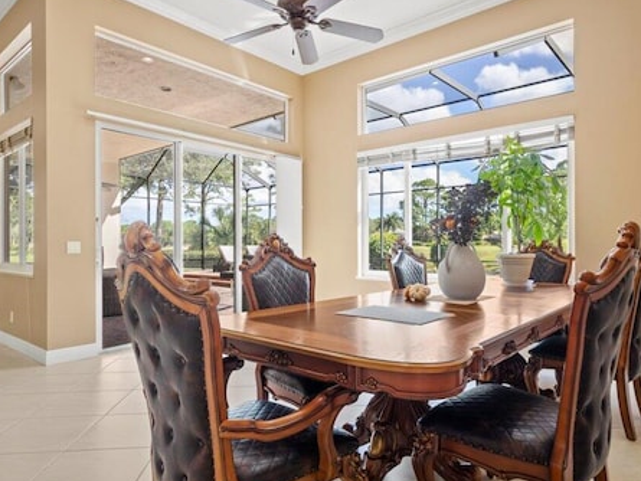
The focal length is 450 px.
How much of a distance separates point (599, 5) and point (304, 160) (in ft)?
12.5

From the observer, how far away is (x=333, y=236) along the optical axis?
20.1 ft

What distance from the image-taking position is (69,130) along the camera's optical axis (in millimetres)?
4249

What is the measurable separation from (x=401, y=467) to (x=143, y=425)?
5.10ft

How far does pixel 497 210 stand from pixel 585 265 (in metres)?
0.91

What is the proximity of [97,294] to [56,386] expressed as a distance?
3.73ft

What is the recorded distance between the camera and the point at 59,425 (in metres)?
2.71

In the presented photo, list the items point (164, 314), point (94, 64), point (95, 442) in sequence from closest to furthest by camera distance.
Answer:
point (164, 314), point (95, 442), point (94, 64)

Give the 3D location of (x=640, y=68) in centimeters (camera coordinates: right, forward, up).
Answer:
(267, 371, 143)

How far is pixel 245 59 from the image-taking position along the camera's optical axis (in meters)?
5.76

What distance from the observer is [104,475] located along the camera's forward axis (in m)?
2.09

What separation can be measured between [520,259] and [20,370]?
4.16 meters

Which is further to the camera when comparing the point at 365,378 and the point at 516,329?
the point at 516,329

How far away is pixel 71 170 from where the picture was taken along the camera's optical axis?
4269 millimetres

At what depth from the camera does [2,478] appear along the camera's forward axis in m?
2.08

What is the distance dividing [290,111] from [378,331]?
5285 mm

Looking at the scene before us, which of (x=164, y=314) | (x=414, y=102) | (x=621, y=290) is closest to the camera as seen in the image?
(x=164, y=314)

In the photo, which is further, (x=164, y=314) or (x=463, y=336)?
(x=463, y=336)

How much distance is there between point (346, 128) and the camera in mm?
5978

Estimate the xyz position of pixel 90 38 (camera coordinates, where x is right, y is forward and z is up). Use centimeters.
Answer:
(-217, 438, 191)

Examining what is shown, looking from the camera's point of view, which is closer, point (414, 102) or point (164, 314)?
point (164, 314)

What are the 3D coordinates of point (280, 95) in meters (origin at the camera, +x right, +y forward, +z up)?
(-0.55, 6.27, 1.99)

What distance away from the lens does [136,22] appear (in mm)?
4707
